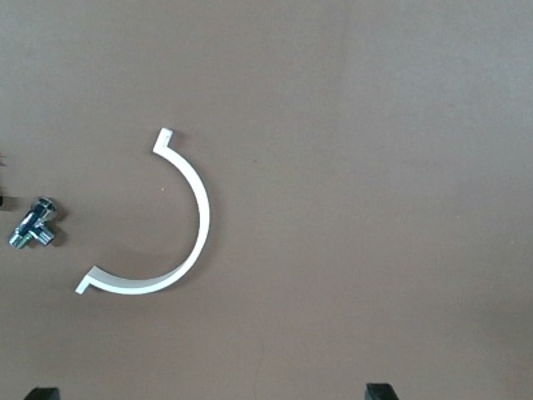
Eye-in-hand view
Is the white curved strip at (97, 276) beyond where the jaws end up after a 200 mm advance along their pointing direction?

Yes

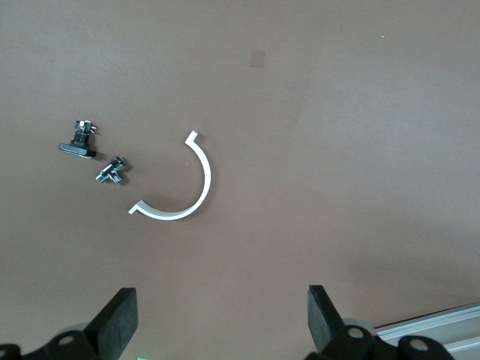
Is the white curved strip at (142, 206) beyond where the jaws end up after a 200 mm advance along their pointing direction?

Yes

